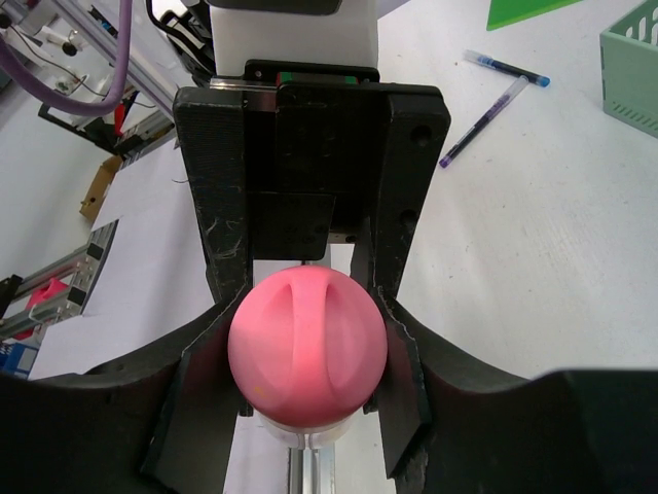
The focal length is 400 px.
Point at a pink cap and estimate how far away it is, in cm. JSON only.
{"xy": [306, 345], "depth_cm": 9.7}
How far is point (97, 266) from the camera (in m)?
0.82
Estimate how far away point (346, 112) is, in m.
0.14
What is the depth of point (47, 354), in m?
0.74
